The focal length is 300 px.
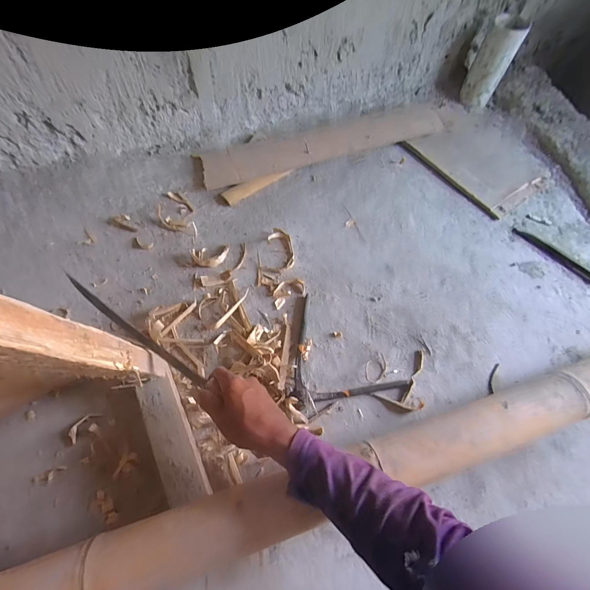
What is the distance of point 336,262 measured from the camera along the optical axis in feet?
2.176

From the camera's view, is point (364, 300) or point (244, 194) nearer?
point (364, 300)

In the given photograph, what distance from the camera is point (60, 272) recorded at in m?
0.605

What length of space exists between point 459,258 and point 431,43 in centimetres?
59.1

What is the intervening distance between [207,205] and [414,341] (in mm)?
539

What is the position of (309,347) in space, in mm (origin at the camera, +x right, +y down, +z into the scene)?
(26, 99, 571)

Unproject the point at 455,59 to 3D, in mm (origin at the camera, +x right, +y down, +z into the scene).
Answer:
(465, -683, 900)

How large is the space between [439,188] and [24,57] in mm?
891

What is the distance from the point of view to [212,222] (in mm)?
688

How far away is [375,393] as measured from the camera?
0.543m

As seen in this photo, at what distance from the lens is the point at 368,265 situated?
2.187ft

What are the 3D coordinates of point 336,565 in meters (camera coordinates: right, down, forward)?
(0.060, 0.397, 0.440)

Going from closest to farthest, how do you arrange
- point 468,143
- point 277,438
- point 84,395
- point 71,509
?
point 277,438 → point 71,509 → point 84,395 → point 468,143

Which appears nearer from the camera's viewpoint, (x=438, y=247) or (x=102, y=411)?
(x=102, y=411)

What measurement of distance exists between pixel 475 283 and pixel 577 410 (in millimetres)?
279

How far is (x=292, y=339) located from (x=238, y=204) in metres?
0.349

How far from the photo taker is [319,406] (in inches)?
20.75

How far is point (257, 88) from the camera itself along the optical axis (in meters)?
0.741

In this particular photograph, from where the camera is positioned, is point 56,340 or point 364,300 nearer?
point 56,340

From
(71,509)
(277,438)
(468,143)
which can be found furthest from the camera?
(468,143)

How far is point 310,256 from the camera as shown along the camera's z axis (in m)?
0.665

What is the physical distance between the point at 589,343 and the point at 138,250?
0.923 metres

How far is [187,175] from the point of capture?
73.6 centimetres
